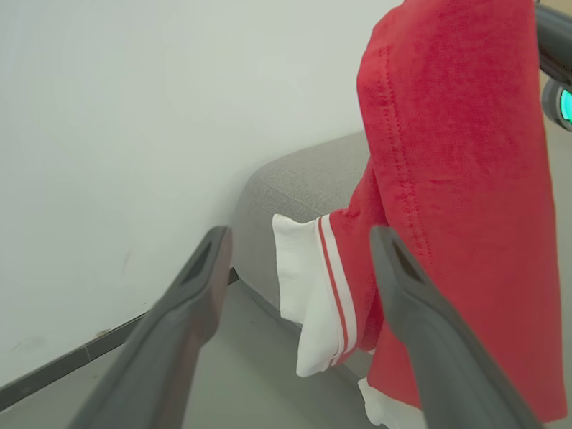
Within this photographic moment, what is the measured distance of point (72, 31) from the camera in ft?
1.27

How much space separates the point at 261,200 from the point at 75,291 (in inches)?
12.46

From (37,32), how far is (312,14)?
43.0cm

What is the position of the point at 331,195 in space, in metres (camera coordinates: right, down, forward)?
(0.071, -0.031, 0.547)

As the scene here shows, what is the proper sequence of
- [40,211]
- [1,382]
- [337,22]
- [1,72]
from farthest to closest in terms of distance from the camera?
[337,22]
[1,382]
[40,211]
[1,72]

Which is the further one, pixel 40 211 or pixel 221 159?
pixel 221 159

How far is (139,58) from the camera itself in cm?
45.2

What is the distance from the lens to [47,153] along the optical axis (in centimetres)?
43.7

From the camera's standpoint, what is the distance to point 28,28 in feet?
1.18

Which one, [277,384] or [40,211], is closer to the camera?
[40,211]

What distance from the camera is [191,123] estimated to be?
0.56m

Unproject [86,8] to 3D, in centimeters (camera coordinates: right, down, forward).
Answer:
(-22.7, -23.4, 38.6)

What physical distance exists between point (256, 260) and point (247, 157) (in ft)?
0.66

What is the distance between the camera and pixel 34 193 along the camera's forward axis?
45.0cm

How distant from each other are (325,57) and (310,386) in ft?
2.04

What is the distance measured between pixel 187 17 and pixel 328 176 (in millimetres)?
317

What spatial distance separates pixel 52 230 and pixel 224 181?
28.2 centimetres

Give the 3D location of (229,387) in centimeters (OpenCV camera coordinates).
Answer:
(-9.6, 29.6, 62.9)

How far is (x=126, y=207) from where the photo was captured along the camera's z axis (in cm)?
55.1

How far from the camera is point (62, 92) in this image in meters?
0.41

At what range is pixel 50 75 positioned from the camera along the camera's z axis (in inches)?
15.59

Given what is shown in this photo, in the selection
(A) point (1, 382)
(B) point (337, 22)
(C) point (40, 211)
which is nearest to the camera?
(C) point (40, 211)
